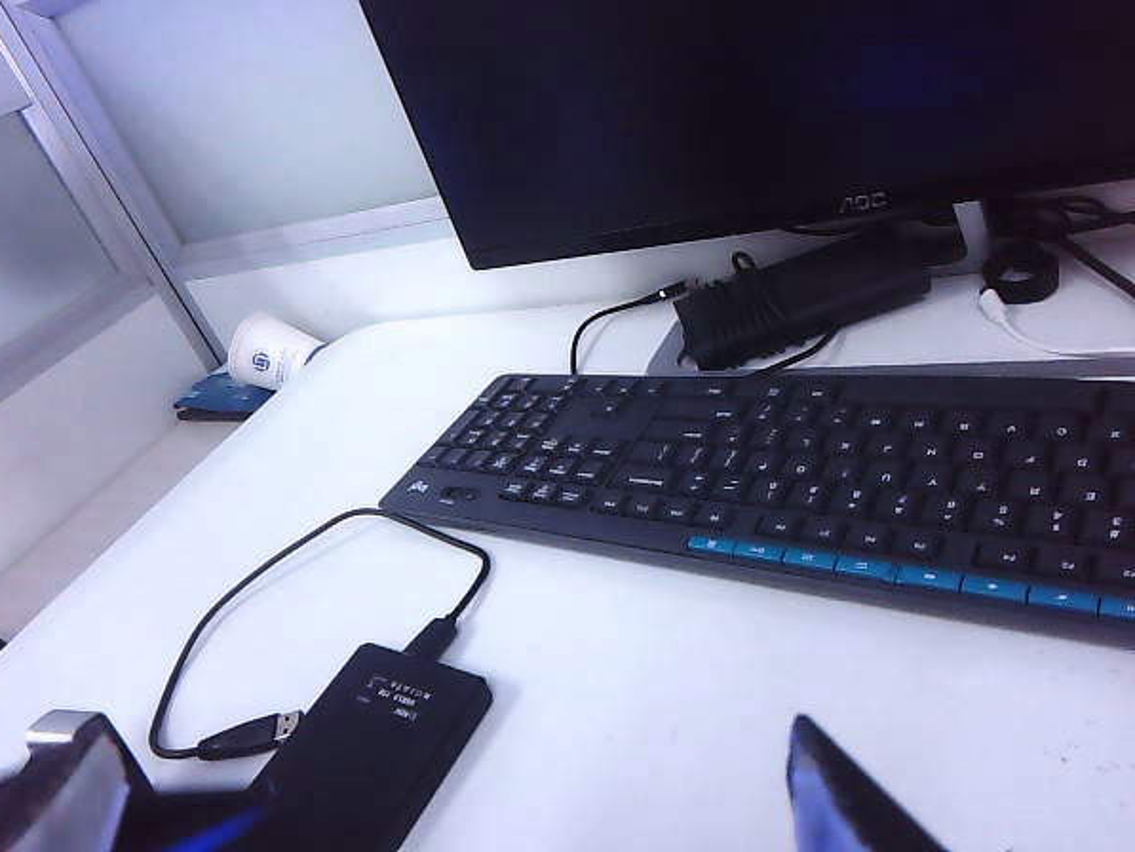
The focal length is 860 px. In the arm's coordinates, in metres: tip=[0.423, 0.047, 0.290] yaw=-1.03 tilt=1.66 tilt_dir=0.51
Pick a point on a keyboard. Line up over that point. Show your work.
Keyboard: at (972, 499)
Spot straight below the gripper: below the image
Error right in the image ≈ 0.133 m
Error up in the image ≈ 0.236 m
Image right, in the arm's axes = (cos(yaw), sin(yaw)) = (cos(-1.03), sin(-1.03)) = (0.515, -0.857)
Image up, in the arm's axes = (-sin(yaw), cos(yaw)) = (0.857, 0.515)
Move = error right × image right + error up × image up = 0.133 × (0.515, -0.857) + 0.236 × (0.857, 0.515) = (0.271, 0.008) m
Goal = tip + move = (0.423, 0.047) + (0.271, 0.008) = (0.694, 0.055) m
Distance to move = √(0.271² + 0.008²) = 0.271 m
Lined up before the move (within 0.02 m)? 0.271 ≥ 0.02, so no
